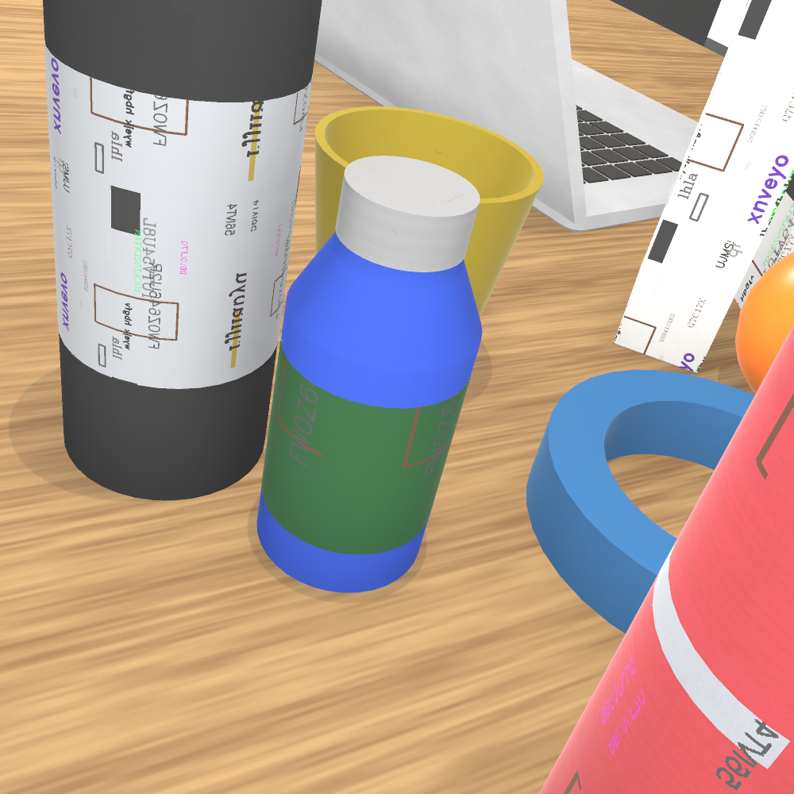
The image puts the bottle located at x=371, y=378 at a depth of 0.19 metres.
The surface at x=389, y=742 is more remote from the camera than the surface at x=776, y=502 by 0.09 metres.
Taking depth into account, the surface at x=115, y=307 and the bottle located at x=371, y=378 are 0.07 metres apart.
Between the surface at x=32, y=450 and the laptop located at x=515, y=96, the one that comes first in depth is the surface at x=32, y=450.
